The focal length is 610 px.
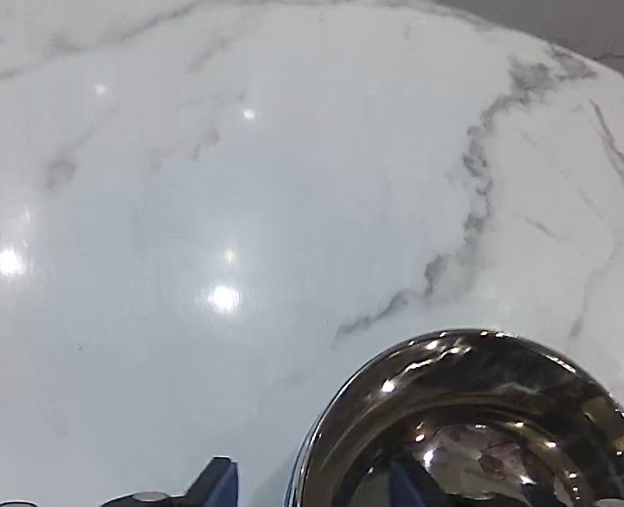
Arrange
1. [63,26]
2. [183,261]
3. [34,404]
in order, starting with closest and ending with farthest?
[34,404]
[183,261]
[63,26]

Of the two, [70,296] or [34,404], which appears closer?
[34,404]

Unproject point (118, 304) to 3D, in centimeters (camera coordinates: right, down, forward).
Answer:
(-7.5, 1.9, 23.0)

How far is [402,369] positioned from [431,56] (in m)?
0.303

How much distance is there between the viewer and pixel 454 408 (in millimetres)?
181

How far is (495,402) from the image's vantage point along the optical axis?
0.183 metres

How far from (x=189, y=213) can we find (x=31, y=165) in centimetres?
7.9

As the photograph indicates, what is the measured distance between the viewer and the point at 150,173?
0.905ft

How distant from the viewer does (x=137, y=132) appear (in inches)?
11.42

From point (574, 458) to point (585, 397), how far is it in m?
0.021

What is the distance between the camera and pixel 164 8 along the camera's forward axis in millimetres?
365

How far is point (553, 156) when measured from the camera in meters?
0.380

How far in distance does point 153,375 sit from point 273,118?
162 millimetres

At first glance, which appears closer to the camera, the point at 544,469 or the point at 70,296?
the point at 544,469

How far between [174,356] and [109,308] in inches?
1.29

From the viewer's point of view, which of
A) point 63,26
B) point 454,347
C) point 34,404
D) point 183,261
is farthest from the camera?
point 63,26

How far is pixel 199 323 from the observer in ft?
0.768

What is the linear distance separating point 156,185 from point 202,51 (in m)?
0.115

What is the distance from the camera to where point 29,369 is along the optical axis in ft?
0.665

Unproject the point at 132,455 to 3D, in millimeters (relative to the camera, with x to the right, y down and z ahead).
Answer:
(-62, 68, 194)

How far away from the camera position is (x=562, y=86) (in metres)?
0.451

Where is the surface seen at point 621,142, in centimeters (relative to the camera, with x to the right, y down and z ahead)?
(23.7, -9.1, 42.6)
